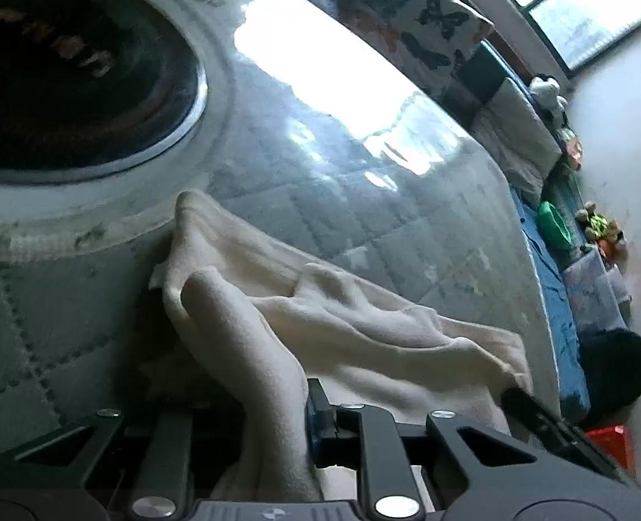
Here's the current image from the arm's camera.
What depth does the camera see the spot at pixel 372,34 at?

~153.9 cm.

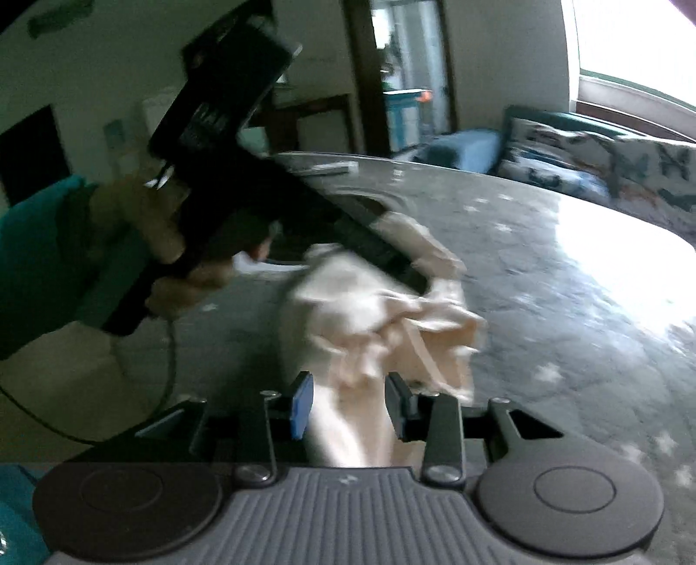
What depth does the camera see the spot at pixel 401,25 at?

~300.0 cm.

